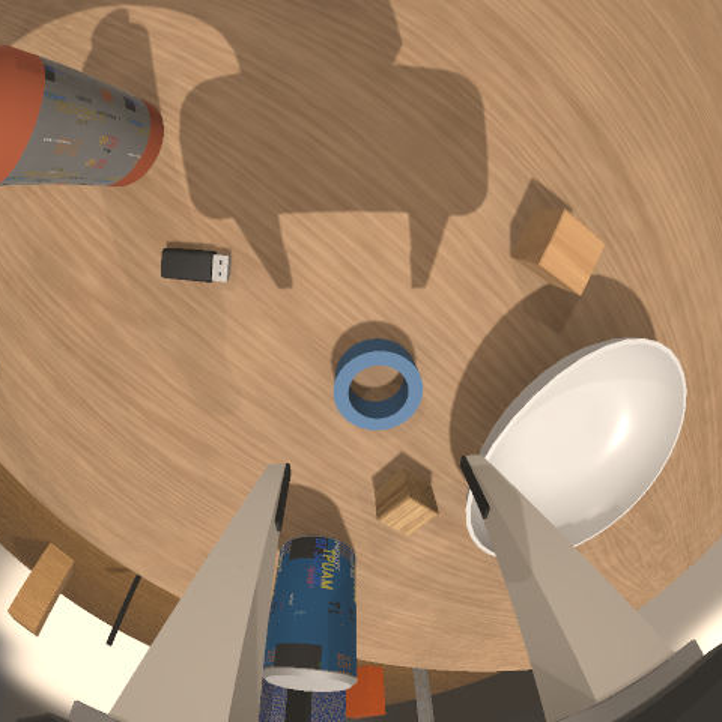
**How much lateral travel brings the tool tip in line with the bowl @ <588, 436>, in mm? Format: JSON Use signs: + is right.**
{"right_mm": 178}

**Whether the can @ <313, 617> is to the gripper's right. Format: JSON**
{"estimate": false}

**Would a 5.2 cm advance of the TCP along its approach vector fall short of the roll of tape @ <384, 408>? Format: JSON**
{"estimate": true}

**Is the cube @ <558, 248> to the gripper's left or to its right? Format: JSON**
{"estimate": "right"}

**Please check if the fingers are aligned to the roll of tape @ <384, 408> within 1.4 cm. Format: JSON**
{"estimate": false}

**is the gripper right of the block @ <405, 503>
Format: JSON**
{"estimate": false}

